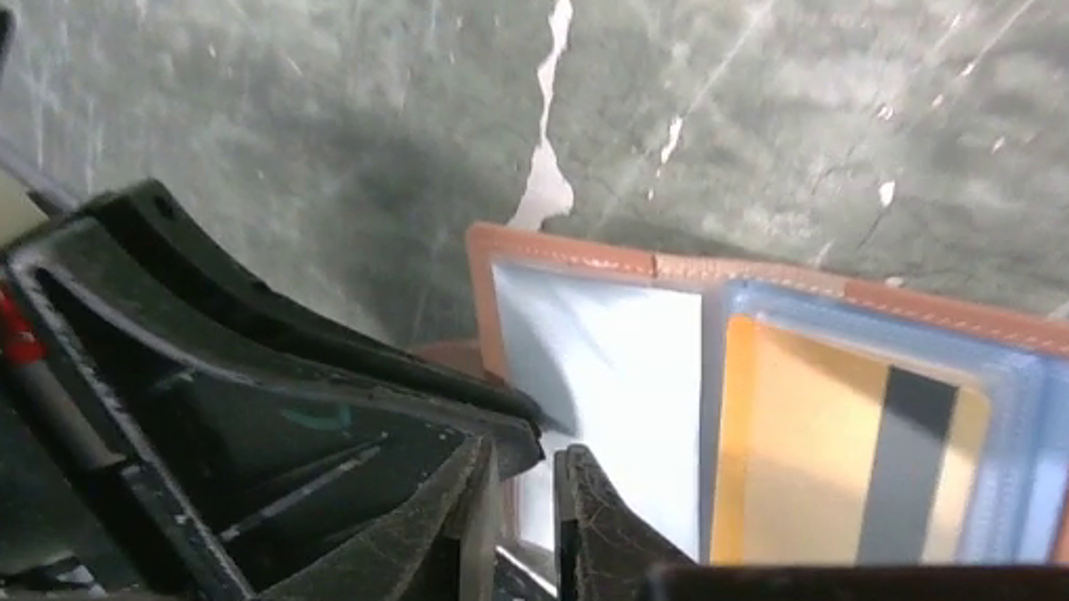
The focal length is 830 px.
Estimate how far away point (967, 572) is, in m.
0.034
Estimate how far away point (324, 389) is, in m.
0.192
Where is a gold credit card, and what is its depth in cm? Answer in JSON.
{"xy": [847, 446], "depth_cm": 17.0}
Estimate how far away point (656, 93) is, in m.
0.181
